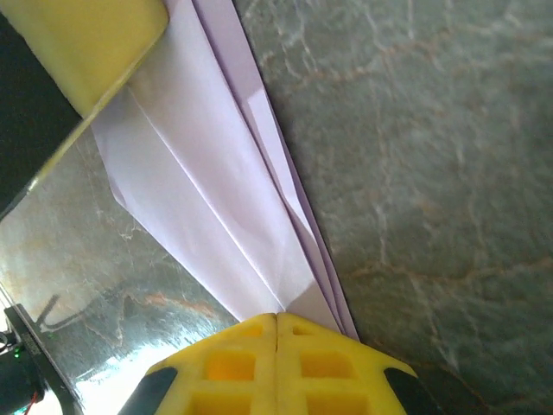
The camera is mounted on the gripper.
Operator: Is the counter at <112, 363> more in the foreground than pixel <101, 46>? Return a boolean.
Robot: False
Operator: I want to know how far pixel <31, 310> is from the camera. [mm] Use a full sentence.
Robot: The range from the camera to pixel <31, 310> is 348 millimeters.
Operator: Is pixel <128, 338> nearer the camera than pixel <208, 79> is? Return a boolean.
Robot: False
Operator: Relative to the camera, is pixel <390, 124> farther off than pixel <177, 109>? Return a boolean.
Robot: False
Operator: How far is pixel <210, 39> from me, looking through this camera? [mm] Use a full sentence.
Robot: Pixel <210, 39> is at a depth of 87 millimeters.
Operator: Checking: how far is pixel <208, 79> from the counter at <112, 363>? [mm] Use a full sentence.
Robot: The actual distance between pixel <208, 79> and the counter at <112, 363> is close to 193 millimeters.
